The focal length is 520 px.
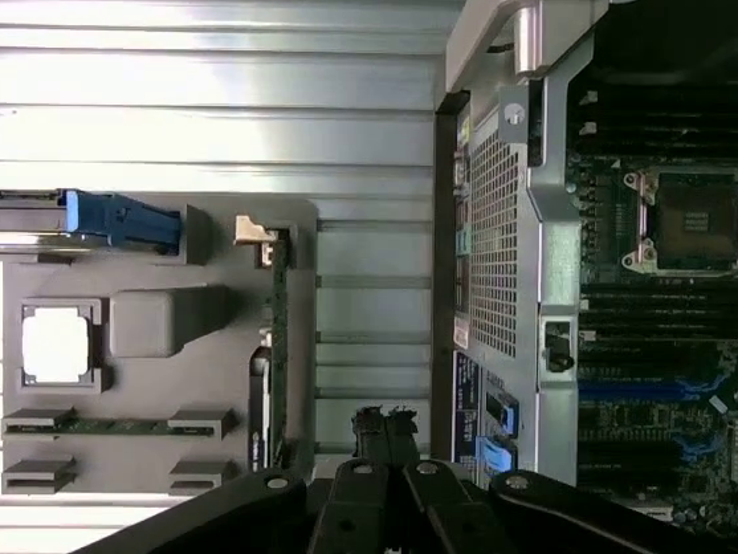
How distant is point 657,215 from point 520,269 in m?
0.189

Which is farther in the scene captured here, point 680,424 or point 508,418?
point 680,424

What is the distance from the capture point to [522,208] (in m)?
0.225

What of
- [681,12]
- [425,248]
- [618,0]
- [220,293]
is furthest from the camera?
[425,248]

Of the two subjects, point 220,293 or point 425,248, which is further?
point 425,248

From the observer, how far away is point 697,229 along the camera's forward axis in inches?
14.20

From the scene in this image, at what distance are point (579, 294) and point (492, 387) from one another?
0.147 m

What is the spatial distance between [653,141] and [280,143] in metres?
0.258

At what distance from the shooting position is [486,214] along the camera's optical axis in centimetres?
28.6

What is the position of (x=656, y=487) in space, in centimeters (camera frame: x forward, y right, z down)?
(36.2, 19.9, 14.5)

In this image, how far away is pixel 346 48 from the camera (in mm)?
368

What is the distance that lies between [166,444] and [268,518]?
304mm

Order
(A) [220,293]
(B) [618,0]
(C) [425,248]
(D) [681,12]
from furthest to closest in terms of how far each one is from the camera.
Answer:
(C) [425,248] > (A) [220,293] > (D) [681,12] > (B) [618,0]

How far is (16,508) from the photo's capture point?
14.37 inches

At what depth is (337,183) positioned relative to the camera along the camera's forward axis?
1.214ft

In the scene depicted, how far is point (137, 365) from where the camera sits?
36.0 cm

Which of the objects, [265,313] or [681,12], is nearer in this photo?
[681,12]

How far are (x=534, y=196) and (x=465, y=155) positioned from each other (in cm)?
12.3

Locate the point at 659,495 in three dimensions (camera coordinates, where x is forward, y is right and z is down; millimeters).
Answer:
(362, 201, 151)

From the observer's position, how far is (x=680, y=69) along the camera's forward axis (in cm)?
34.2

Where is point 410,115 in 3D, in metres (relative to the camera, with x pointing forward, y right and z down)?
(0.370, 0.029, -0.114)

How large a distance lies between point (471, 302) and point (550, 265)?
112 millimetres

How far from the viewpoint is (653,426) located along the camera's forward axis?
36.3 centimetres
